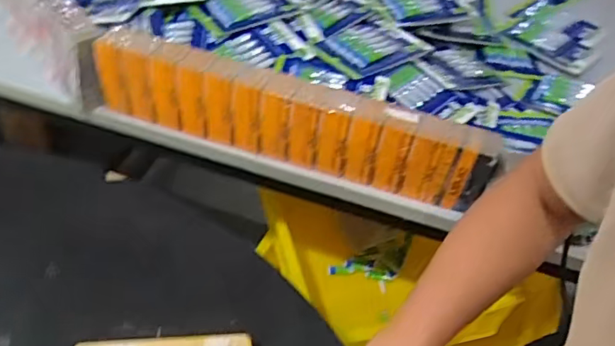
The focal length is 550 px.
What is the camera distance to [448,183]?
68.9 centimetres

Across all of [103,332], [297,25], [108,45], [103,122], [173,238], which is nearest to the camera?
[103,332]

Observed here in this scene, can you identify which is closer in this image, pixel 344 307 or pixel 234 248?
pixel 234 248

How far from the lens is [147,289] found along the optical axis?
0.590m

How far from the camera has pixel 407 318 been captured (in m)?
0.445

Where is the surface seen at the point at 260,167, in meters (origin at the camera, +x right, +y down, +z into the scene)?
(-0.065, -0.007, 0.770)

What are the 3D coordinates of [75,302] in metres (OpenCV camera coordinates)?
(-0.240, 0.134, 0.573)

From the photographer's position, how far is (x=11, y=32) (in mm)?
961

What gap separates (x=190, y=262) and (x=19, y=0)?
18.73 inches

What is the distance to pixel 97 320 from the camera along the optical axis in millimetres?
565

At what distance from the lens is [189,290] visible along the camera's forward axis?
1.924 ft

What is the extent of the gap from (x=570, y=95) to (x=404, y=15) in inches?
11.72

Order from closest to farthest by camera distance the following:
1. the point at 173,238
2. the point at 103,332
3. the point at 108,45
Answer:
1. the point at 103,332
2. the point at 173,238
3. the point at 108,45

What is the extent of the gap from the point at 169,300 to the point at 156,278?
0.106 ft

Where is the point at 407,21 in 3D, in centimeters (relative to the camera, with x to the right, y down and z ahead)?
(16.5, -25.0, 91.5)

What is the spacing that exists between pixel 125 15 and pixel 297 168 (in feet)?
1.305

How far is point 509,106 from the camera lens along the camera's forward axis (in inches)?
34.30

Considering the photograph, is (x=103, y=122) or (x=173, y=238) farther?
(x=103, y=122)

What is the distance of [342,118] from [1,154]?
445 mm

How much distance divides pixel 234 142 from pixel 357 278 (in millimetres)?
445

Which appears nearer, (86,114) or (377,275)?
(86,114)

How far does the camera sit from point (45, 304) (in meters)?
0.573

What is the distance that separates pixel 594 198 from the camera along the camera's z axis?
14.11 inches
